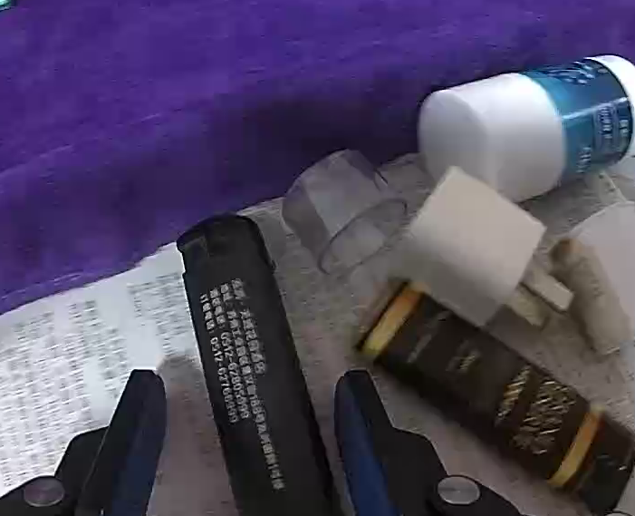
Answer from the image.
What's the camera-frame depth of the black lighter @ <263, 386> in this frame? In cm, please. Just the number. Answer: 12
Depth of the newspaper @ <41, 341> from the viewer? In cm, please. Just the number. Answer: 13
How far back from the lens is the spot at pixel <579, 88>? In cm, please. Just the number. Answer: 14
